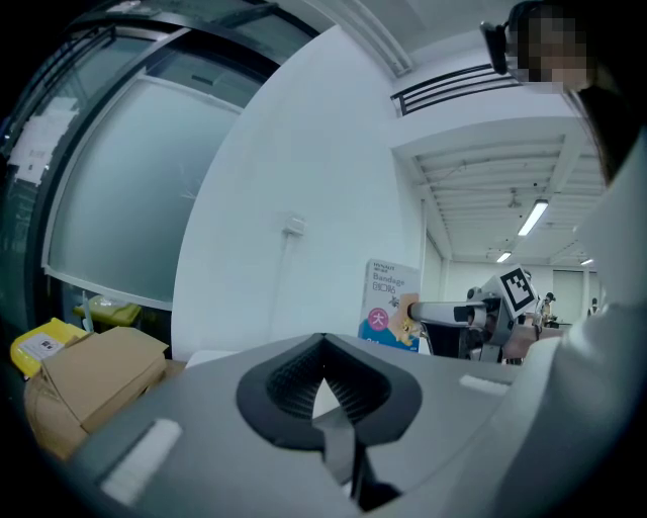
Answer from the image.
closer: the surface at (259, 255) or the surface at (380, 305): the surface at (380, 305)
depth order the surface at (327, 320) vs the surface at (374, 272) - farther: the surface at (327, 320)
measured depth of the surface at (382, 180): 112.2 cm
